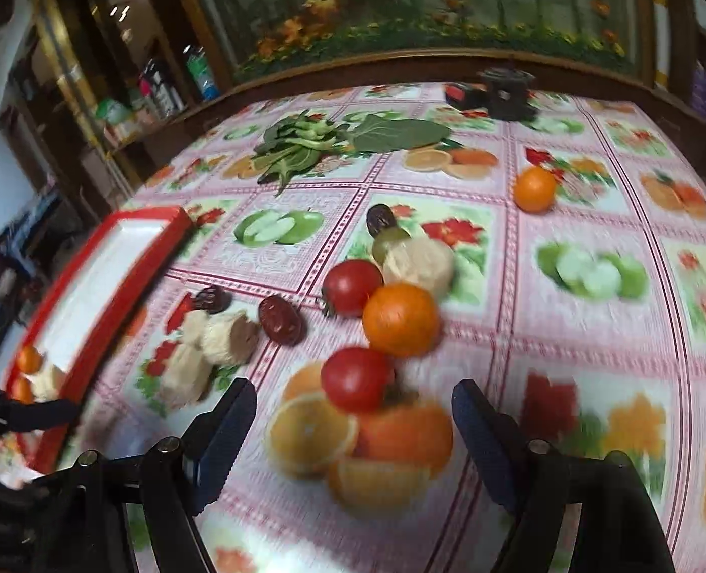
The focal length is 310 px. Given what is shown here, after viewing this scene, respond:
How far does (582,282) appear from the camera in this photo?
0.493 feet

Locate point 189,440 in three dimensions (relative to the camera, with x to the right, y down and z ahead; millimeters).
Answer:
(-47, 43, 71)

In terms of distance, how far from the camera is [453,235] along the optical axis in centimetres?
19.7

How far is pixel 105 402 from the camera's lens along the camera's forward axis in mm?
170

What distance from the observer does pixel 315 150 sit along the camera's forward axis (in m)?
0.317

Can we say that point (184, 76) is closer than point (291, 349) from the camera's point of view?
No

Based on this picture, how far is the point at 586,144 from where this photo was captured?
24.1cm

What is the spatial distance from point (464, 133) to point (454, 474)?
320 mm

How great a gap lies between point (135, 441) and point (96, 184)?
4114 millimetres

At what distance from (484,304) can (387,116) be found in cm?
31.6

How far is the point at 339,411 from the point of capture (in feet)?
0.458

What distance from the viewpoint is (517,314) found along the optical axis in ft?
0.492

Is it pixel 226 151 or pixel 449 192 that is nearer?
pixel 449 192

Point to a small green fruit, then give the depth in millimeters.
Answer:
[386, 244], 178 millimeters

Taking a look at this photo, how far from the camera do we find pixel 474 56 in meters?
0.781

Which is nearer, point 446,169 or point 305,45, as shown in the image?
point 446,169

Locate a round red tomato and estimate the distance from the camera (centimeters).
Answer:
(359,379), 12.2 centimeters

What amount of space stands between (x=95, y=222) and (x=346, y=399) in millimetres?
4176

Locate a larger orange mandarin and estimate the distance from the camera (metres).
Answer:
(400, 319), 0.130 metres

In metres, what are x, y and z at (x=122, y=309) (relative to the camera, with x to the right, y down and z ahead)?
(-0.196, 0.017, 0.209)
